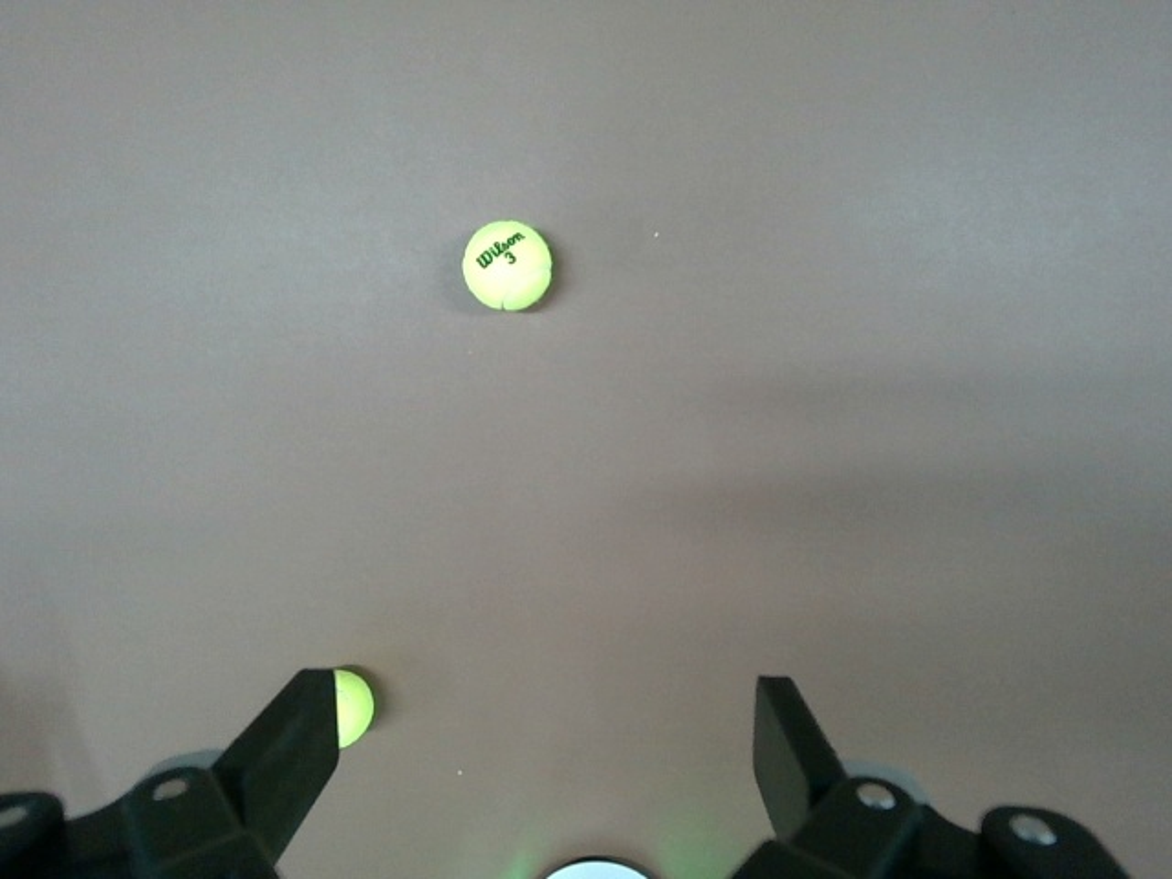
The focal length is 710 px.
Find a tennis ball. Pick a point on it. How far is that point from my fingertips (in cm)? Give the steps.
Where the fingertips would meet: at (547, 715), depth ≈ 16.4 cm
Tennis ball: at (506, 255), depth ≈ 52.9 cm
Forward = object depth - fingertip depth = 52.9 - 16.4 = 36.5 cm
Right of the fingertips ≈ -5.3 cm
Down from the fingertips ≈ -20.5 cm
Straight-line distance = √(forward² + right² + down²) = √(36.5² + (-5.3)² + (-20.5)²) = 42.2 cm
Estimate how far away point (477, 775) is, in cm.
68.2
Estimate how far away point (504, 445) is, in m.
0.62
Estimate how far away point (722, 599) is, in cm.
64.5
